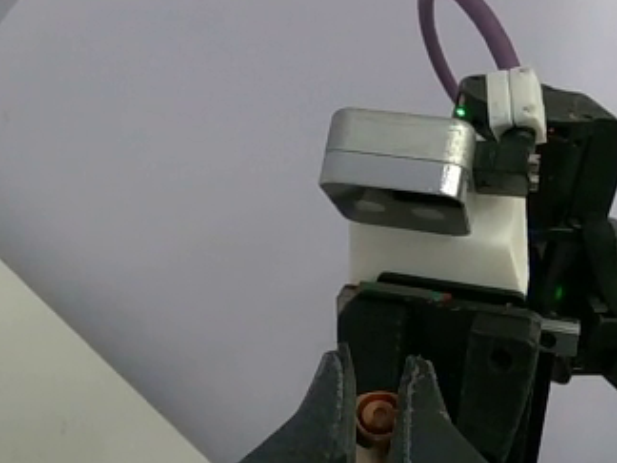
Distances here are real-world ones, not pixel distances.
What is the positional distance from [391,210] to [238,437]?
0.682 metres

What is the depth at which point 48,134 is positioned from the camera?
86.4cm

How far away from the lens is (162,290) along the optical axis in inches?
33.53

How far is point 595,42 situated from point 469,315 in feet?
1.894

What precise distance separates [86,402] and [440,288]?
1.954ft

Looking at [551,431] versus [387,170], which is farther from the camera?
[551,431]

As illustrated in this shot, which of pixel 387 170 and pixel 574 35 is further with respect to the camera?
pixel 574 35

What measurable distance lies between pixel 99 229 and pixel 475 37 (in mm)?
453

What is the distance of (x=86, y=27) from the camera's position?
83.8 cm

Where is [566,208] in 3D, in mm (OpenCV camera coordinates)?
(109, -10, 306)

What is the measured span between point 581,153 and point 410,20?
49.6 centimetres

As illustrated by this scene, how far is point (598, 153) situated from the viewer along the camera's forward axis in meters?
0.291

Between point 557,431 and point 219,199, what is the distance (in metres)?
0.438

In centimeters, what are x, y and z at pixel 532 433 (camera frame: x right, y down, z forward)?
(7.9, 7.1, 25.1)

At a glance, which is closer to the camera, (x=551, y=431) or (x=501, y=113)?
(x=501, y=113)

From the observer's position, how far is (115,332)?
0.872 meters

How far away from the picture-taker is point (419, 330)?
0.771 ft

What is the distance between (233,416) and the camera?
85.0 centimetres

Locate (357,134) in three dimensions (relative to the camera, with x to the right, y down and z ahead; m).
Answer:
(0.014, -0.027, 0.212)

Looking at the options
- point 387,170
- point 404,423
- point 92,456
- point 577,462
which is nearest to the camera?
point 404,423

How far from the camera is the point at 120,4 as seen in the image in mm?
825

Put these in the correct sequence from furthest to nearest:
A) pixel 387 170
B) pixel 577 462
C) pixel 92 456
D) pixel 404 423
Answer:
pixel 577 462 → pixel 92 456 → pixel 387 170 → pixel 404 423

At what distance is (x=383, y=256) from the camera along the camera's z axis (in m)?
0.245
